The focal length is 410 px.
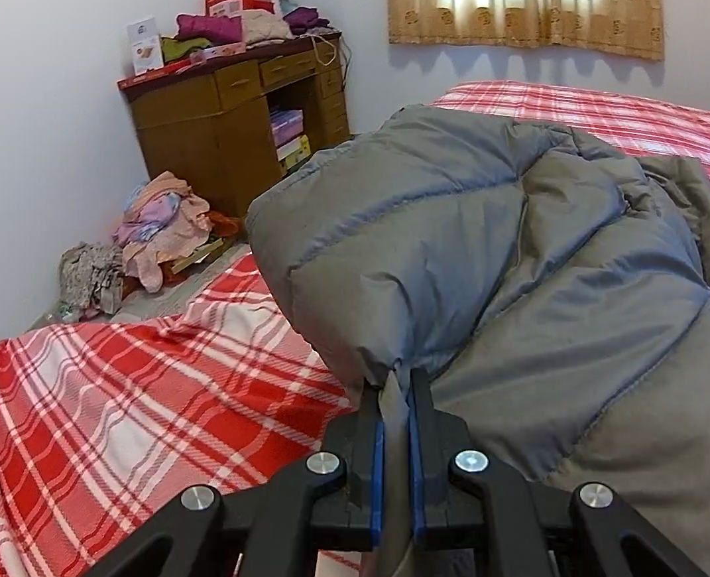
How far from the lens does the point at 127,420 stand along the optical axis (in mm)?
259

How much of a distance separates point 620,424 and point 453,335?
6.3 cm

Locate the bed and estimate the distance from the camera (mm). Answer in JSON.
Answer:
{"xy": [135, 401], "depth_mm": 272}

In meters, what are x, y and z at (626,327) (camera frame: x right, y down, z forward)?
(0.092, 0.014, 0.118)

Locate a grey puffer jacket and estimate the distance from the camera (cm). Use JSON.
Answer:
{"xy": [553, 295], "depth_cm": 13.0}

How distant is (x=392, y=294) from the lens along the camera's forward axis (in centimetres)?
12.3

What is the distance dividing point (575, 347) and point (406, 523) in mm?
78

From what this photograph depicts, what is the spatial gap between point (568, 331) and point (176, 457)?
0.774 ft

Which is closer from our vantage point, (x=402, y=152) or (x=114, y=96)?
(x=402, y=152)

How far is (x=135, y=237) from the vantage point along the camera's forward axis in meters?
1.465

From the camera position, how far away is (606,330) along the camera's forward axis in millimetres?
119

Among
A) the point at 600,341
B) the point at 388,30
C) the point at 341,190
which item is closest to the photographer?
the point at 600,341

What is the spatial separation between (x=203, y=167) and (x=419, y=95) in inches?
50.82

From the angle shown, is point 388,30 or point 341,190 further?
point 388,30

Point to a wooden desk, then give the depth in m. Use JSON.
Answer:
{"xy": [241, 116], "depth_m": 1.506}

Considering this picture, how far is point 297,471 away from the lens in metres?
0.076

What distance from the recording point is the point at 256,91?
153.8cm

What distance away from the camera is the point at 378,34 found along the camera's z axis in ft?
6.517

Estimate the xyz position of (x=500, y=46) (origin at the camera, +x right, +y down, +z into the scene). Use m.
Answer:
(0.741, -1.270, 1.783)

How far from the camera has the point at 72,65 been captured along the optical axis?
1.211m
